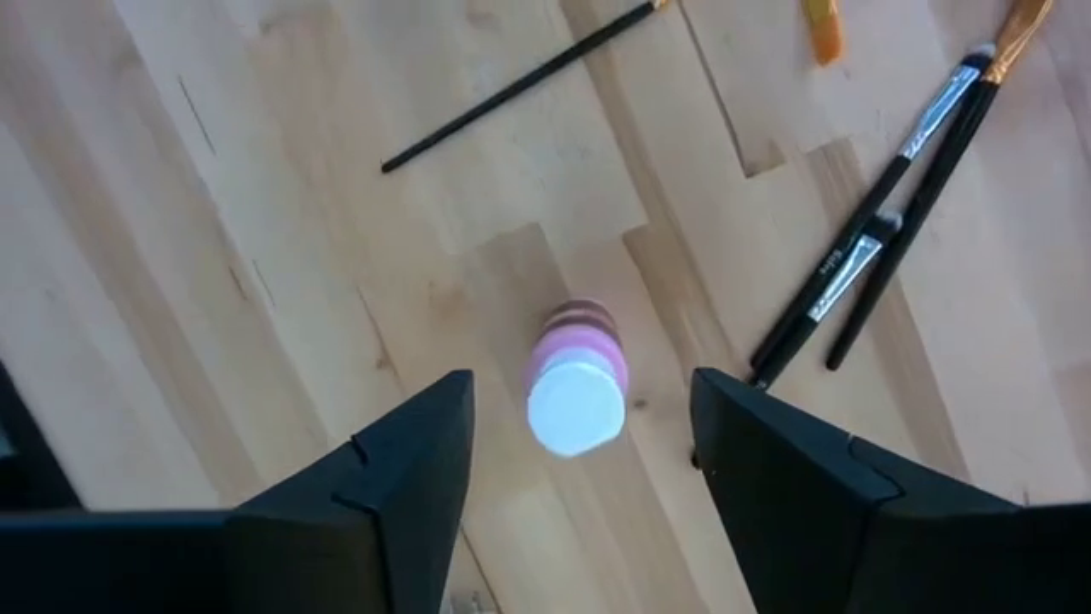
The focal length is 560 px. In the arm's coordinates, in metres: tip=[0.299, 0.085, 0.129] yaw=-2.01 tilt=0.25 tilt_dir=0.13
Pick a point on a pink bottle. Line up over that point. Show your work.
Pink bottle: pixel (577, 384)
Where the gripper would land: (605, 335)
Error right in the image ≈ -0.006 m
Error up in the image ≈ -0.010 m
Image right, in the arm's axes = (cos(yaw), sin(yaw)) = (cos(-2.01), sin(-2.01)) = (-0.425, -0.905)
Image up, in the arm's axes = (-sin(yaw), cos(yaw)) = (0.905, -0.425)
Move = error right · image right + error up · image up = -0.006 · (-0.425, -0.905) + (-0.010) · (0.905, -0.425) = (-0.007, 0.010) m
New position = tip + move = (0.299, 0.085) + (-0.007, 0.010) = (0.292, 0.095) m
Distance to move = √((-0.007)² + 0.010²) = 0.012 m
Lined up before moving (within 0.02 m)? 0.012 < 0.02, so yes
